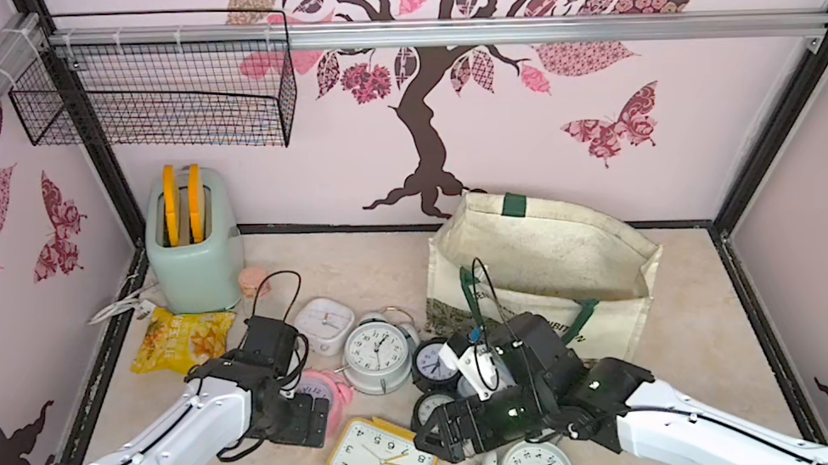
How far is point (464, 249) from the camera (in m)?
1.056
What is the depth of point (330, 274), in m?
1.165
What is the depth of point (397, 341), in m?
1.010
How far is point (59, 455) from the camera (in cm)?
98.6
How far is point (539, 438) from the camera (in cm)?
69.4
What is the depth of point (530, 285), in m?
1.081
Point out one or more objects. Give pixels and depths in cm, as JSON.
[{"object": "canvas tote bag green handles", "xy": [499, 259], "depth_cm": 104.0}, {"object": "mint green toaster", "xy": [206, 278], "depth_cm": 101.9}, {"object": "white toaster power cable", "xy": [123, 303], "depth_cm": 107.7}]
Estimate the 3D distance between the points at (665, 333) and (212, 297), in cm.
79.5
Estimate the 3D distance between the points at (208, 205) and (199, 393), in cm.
54.0
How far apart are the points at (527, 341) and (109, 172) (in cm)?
86.3
